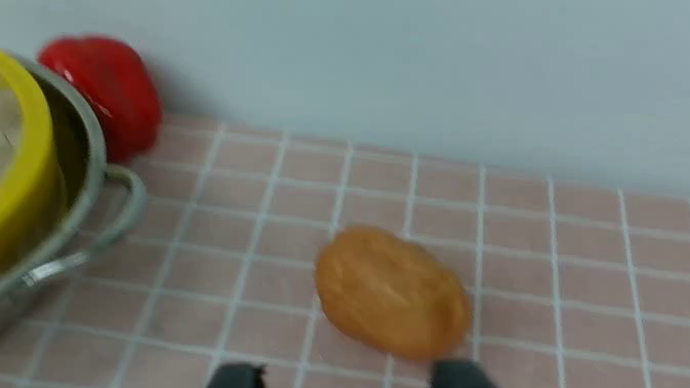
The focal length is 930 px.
Of the point at (405, 221) and the point at (114, 374), the lower depth value goes to the point at (114, 374).
The actual distance between the point at (170, 281) and the point at (562, 268) is close to 0.245 metres.
In camera coordinates, the point at (299, 41) has a depth of 0.637 metres.
The point at (114, 374) and the point at (45, 277) sit about 0.073 metres from each other.
The point at (284, 121) lies at a distance from the point at (299, 41) of about 0.072 metres.
The depth of the point at (170, 281) is 0.561 metres.
